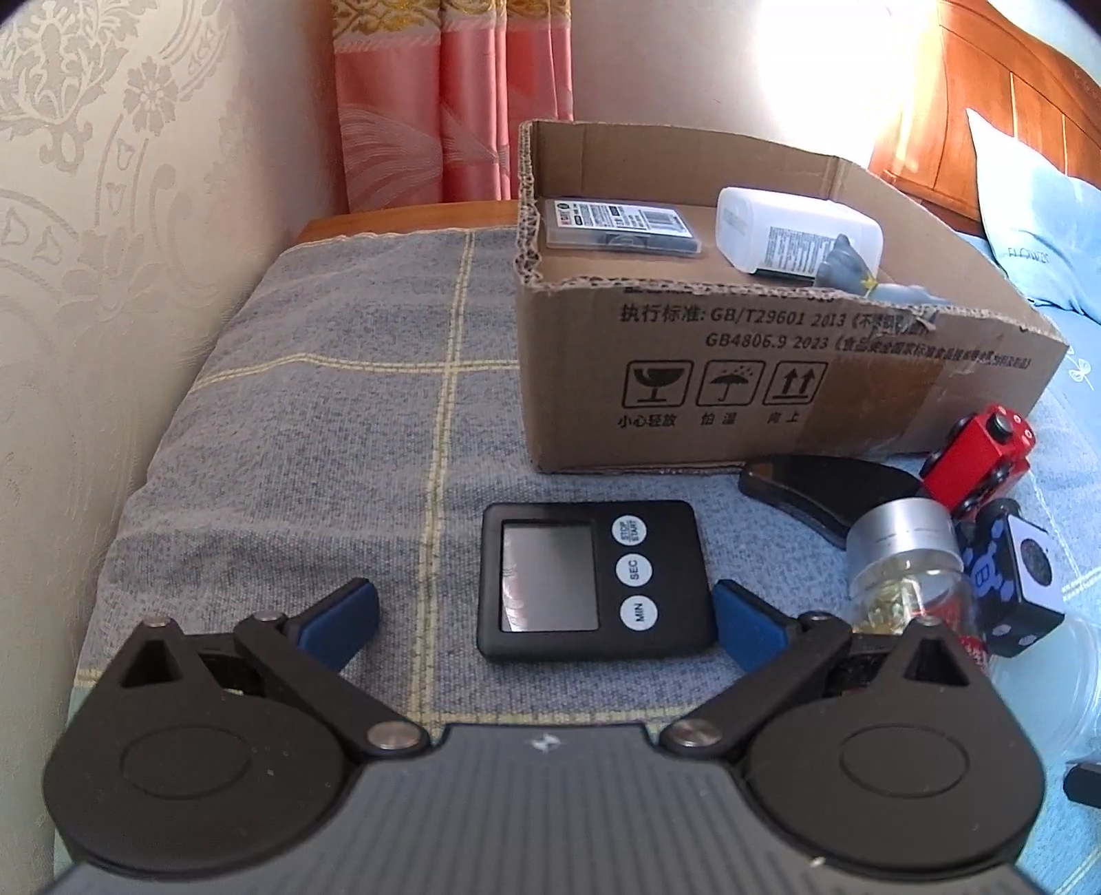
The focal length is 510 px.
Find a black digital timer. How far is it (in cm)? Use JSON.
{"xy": [575, 579], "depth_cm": 14.9}
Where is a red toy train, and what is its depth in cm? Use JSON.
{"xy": [980, 461], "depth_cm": 13.9}
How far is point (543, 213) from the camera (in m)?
0.280
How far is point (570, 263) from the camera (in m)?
0.253
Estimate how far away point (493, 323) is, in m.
0.241
